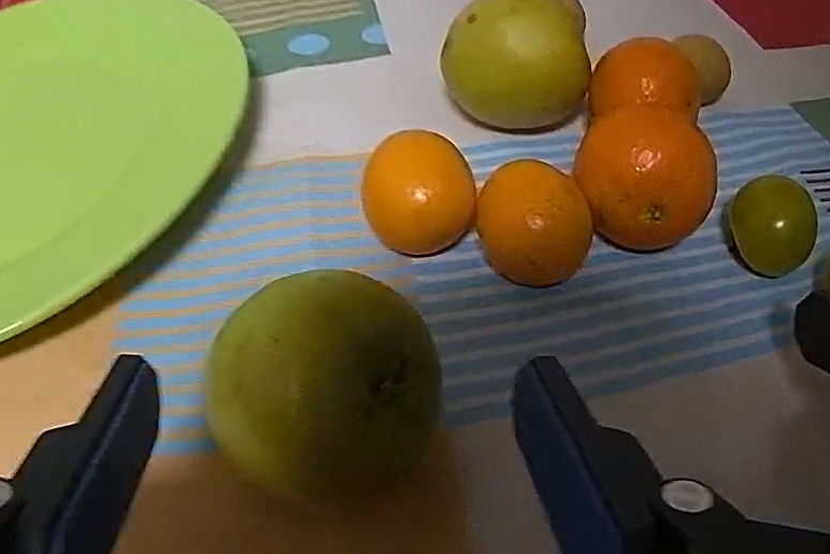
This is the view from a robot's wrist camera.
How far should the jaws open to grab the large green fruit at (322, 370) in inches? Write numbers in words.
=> two inches
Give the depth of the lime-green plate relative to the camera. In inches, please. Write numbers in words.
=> nine inches
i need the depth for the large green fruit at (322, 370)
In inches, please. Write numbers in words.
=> five inches
